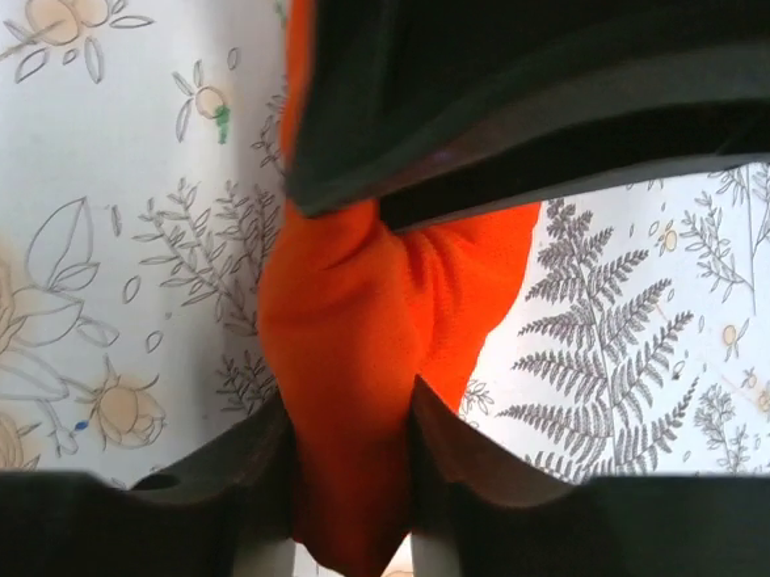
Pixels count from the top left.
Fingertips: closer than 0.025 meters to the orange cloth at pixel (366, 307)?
no
